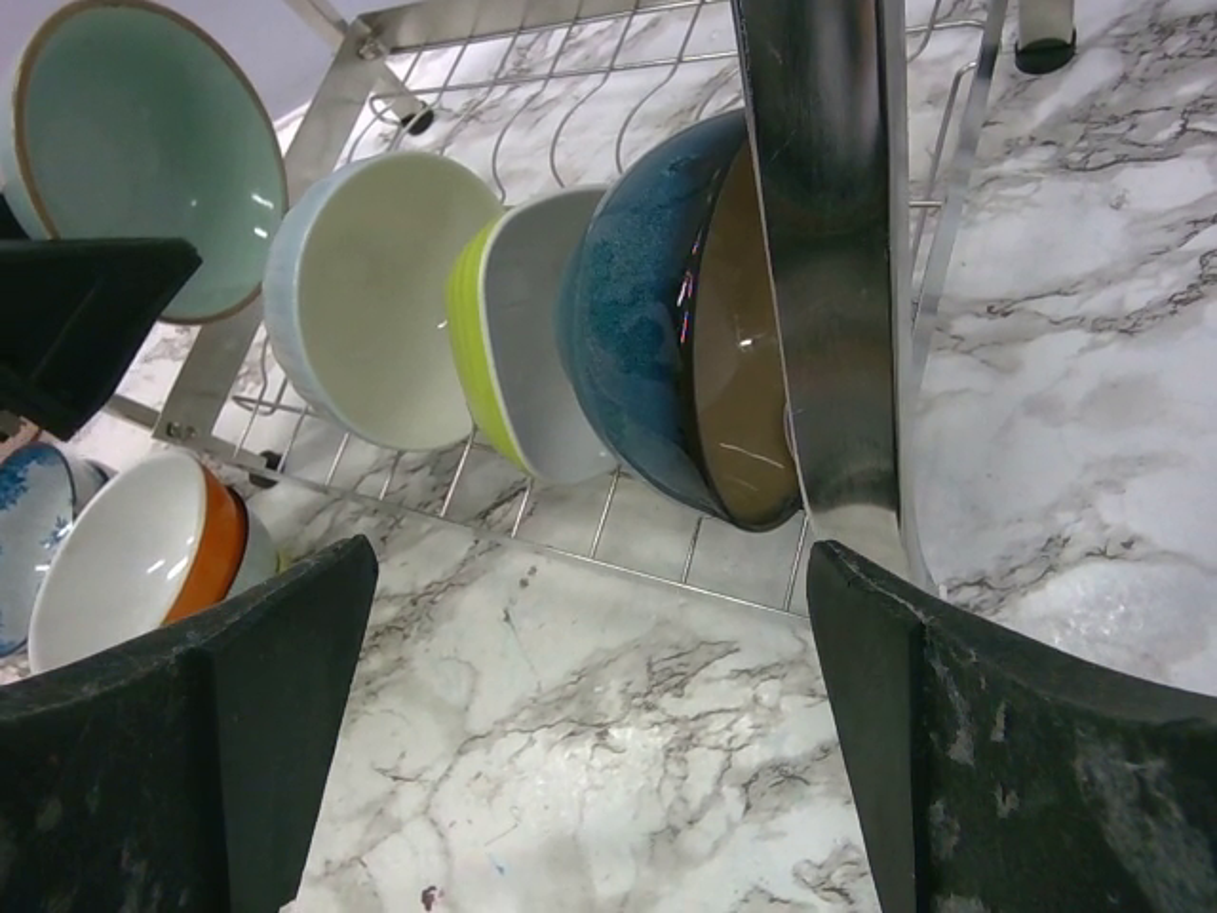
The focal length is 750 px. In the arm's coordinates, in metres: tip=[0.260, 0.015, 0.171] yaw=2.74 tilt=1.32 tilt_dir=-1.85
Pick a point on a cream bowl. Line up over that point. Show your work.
Cream bowl: at (366, 252)
Spot straight below the gripper: (791, 671)
Error right in the picture ≈ -0.116 m
Error up in the picture ≈ 0.148 m
Picture right, in the arm's axes = (cos(yaw), sin(yaw)) = (cos(2.74), sin(2.74)) = (-0.920, 0.391)
Picture up, in the arm's axes = (-sin(yaw), cos(yaw)) = (-0.391, -0.920)
Move = error right · picture right + error up · picture up = -0.116 · (-0.920, 0.391) + 0.148 · (-0.391, -0.920) = (0.049, -0.182) m
Target = tip + move = (0.260, 0.015) + (0.049, -0.182) = (0.309, -0.167) m
Length of the move = √(0.049² + (-0.182)²) = 0.188 m
Lined up already (within 0.02 m)? 0.188 ≥ 0.02, so no
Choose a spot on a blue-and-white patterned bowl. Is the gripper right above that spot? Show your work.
Blue-and-white patterned bowl: at (48, 485)
Spot straight below the gripper: (791, 671)
Error right in the picture ≈ -0.418 m
Error up in the picture ≈ 0.129 m
Picture right, in the arm's axes = (cos(yaw), sin(yaw)) = (cos(2.74), sin(2.74)) = (-0.920, 0.391)
Picture up, in the arm's axes = (-sin(yaw), cos(yaw)) = (-0.391, -0.920)
Move = error right · picture right + error up · picture up = -0.418 · (-0.920, 0.391) + 0.129 · (-0.391, -0.920) = (0.334, -0.282) m
Target = tip + move = (0.260, 0.015) + (0.334, -0.282) = (0.594, -0.267) m
Length of the move = √(0.334² + (-0.282)²) = 0.437 m
Lined up (within 0.02 m)? 0.437 ≥ 0.02, so no
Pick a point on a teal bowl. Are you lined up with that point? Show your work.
Teal bowl: at (137, 134)
Spot straight below the gripper: (791, 671)
Error right in the picture ≈ -0.196 m
Error up in the picture ≈ 0.199 m
Picture right, in the arm's axes = (cos(yaw), sin(yaw)) = (cos(2.74), sin(2.74)) = (-0.920, 0.391)
Picture up, in the arm's axes = (-sin(yaw), cos(yaw)) = (-0.391, -0.920)
Move = error right · picture right + error up · picture up = -0.196 · (-0.920, 0.391) + 0.199 · (-0.391, -0.920) = (0.103, -0.260) m
Target = tip + move = (0.260, 0.015) + (0.103, -0.260) = (0.363, -0.245) m
Length of the move = √(0.103² + (-0.260)²) = 0.280 m
Lined up (within 0.02 m)? 0.280 ≥ 0.02, so no
